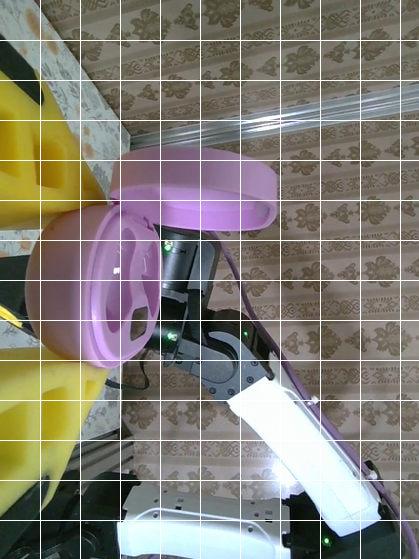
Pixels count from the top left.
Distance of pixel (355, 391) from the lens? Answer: 68.5 centimeters
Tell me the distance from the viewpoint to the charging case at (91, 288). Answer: 6.7 centimeters
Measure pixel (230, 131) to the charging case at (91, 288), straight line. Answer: 88.4 centimeters
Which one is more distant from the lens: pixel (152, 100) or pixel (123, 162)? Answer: pixel (152, 100)
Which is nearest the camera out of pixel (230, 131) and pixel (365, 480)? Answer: pixel (365, 480)
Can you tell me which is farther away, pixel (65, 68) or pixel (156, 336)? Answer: pixel (65, 68)
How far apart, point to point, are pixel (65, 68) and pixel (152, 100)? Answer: 21.5 centimeters
